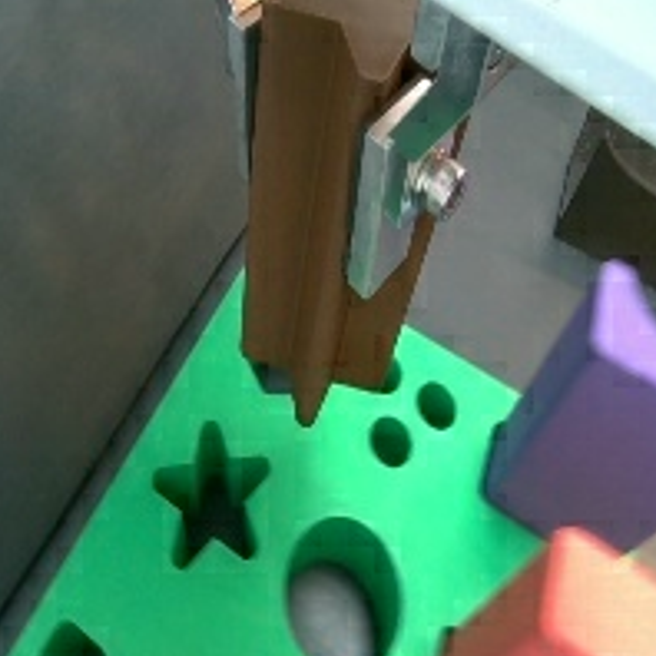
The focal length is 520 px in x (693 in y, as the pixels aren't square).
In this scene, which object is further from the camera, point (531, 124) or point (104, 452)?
point (531, 124)

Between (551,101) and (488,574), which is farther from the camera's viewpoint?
(551,101)

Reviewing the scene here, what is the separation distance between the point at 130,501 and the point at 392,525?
12.3 centimetres

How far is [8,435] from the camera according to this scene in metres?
0.252

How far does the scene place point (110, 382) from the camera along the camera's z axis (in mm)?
297

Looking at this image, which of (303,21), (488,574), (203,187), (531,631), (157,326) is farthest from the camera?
(203,187)

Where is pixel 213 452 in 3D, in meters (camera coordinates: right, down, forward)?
(-0.062, 0.050, 0.277)

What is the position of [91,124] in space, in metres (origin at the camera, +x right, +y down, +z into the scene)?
(-0.140, -0.090, 0.293)

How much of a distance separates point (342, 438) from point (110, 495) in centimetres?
11.4

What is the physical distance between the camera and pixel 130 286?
0.309 meters

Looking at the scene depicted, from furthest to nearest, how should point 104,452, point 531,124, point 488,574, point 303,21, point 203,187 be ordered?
point 531,124 > point 203,187 > point 104,452 > point 488,574 > point 303,21

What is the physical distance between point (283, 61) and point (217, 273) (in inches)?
9.85

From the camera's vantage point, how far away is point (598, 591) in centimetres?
14.4

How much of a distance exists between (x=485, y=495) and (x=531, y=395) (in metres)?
0.048

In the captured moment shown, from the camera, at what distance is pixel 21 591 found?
0.840ft

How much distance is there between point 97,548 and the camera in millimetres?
225

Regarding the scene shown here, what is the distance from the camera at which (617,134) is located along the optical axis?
1.502ft

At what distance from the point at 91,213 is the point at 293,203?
0.617 feet

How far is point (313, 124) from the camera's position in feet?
0.454

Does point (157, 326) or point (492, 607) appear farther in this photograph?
point (157, 326)

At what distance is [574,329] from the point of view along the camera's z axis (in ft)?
0.690

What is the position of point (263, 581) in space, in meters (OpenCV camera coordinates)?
(-0.029, 0.084, 0.230)

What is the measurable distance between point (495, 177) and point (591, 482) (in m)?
0.276
